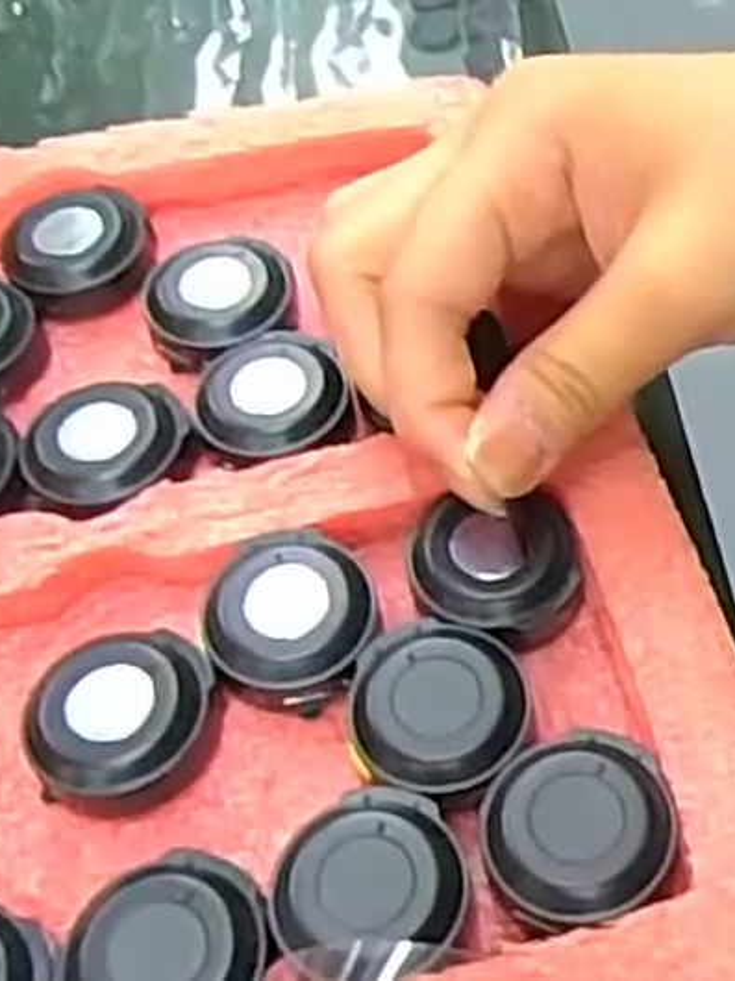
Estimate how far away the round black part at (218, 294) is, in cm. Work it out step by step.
Edge pixels: (149, 327), (289, 263)
Physical size ≈ 3.1 cm
Size in the image = sqrt((289 - 149)^2 + (327 - 263)^2) = 154 px
Focal length ≈ 1370 px
Distance from the camera = focal length * physical size / size in the image = 1370 * 3.1 / 154 = 27.6 cm
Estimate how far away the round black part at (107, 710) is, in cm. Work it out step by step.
Edge pixels: (22, 715), (211, 715)
Physical size ≈ 3.1 cm
Size in the image = 211 - 22 = 189 px
Distance from the camera = focal length * physical size / size in the image = 1370 * 3.1 / 189 = 22.5 cm
